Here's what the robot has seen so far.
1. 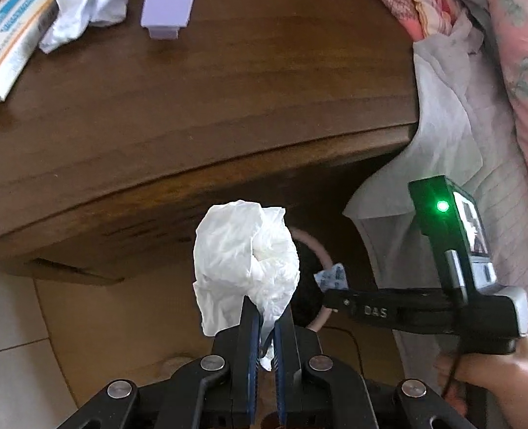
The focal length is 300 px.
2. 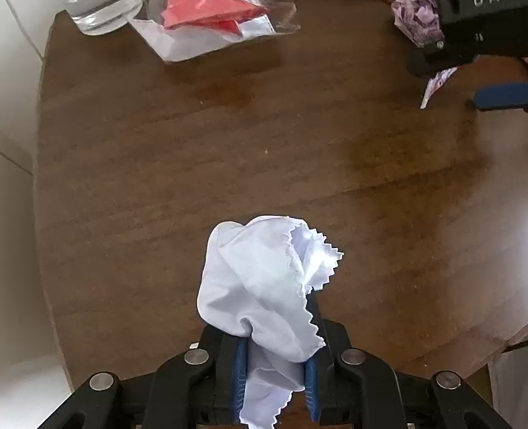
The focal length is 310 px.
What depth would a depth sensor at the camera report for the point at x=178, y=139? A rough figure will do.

18cm

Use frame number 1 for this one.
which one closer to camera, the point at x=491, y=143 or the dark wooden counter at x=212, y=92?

the dark wooden counter at x=212, y=92

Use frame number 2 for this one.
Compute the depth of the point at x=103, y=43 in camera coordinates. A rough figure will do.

20cm

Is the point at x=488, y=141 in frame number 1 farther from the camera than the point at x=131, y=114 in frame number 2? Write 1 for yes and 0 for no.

1

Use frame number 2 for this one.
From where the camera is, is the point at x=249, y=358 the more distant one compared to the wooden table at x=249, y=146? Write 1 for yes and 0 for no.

0

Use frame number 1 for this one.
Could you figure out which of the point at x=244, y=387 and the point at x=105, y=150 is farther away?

the point at x=105, y=150

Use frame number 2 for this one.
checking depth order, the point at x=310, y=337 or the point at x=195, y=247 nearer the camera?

the point at x=310, y=337

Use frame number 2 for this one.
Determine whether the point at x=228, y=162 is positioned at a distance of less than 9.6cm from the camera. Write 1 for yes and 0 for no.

0

